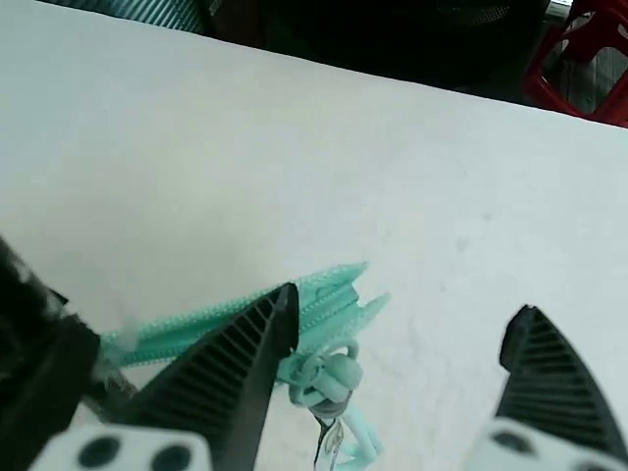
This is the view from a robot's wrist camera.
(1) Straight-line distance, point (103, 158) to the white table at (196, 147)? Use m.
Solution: Estimated: 0.070 m.
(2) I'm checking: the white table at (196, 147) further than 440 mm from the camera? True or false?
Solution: false
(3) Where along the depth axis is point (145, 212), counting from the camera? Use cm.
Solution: Close to 32.3 cm.
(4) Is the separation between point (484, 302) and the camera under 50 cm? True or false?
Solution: true
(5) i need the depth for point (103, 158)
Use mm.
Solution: Point (103, 158) sits about 335 mm away.
